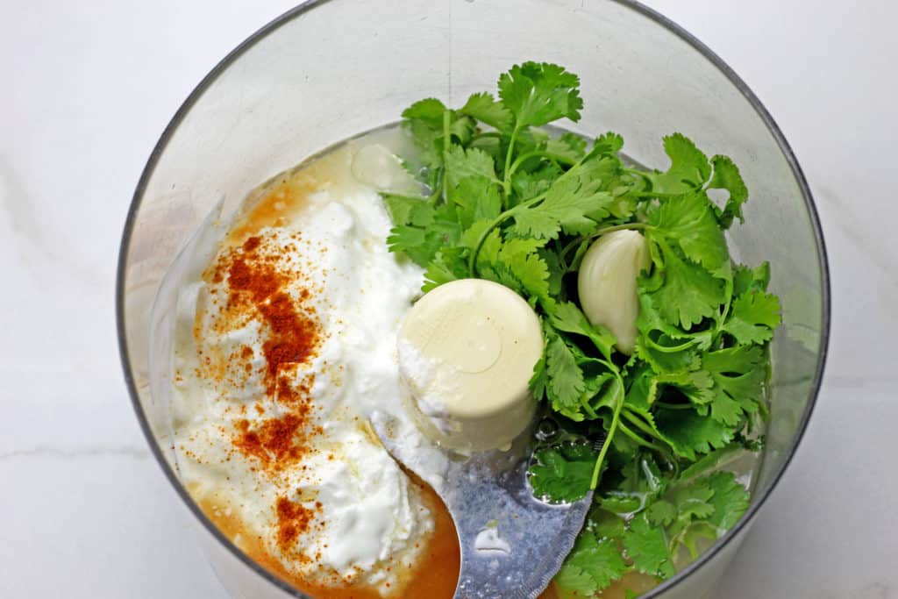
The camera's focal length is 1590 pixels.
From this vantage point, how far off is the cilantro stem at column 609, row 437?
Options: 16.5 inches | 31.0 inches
16.5 inches
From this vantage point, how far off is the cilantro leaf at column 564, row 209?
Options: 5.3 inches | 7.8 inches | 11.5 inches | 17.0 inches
17.0 inches
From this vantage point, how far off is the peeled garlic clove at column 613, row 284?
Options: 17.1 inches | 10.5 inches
17.1 inches
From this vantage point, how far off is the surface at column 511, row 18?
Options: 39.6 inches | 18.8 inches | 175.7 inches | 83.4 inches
18.8 inches
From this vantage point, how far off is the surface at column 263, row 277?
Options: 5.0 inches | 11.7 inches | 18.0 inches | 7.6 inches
18.0 inches
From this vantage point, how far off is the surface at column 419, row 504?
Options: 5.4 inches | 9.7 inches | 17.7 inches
17.7 inches
